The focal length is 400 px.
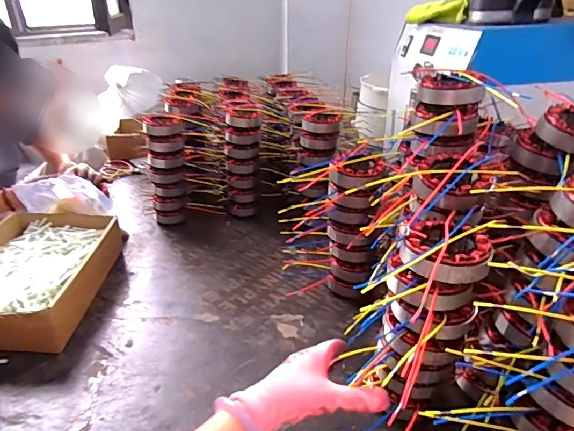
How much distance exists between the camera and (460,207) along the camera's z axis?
50.7cm

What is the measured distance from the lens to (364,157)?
660mm

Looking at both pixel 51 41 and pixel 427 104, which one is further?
pixel 51 41

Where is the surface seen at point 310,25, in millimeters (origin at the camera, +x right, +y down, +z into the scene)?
(81, -724, 1533)

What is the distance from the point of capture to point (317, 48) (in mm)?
1573

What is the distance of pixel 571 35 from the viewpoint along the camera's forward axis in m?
0.825

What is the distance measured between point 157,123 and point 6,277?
424mm

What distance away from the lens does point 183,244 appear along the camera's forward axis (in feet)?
2.958

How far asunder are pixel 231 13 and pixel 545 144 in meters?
1.969

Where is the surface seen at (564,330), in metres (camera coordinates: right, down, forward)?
(0.256, 0.107, 0.415)

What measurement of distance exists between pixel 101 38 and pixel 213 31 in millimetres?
595

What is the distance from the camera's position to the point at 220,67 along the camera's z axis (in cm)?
231.3

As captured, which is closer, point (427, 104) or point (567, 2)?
point (427, 104)

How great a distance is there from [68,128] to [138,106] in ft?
1.061

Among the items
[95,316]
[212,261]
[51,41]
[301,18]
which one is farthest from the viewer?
[51,41]

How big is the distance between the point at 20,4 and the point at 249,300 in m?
1.965

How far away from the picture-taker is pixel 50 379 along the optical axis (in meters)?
0.576

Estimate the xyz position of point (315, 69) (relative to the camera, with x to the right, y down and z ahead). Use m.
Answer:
(0.107, -0.578, 1.595)

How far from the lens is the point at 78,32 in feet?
5.985

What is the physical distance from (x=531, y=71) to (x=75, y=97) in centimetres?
183.8

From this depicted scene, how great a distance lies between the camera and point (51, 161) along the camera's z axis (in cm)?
123.4

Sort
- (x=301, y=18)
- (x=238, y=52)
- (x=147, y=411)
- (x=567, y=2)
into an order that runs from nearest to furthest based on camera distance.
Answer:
(x=147, y=411), (x=567, y=2), (x=301, y=18), (x=238, y=52)

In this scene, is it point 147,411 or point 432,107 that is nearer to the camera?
point 147,411
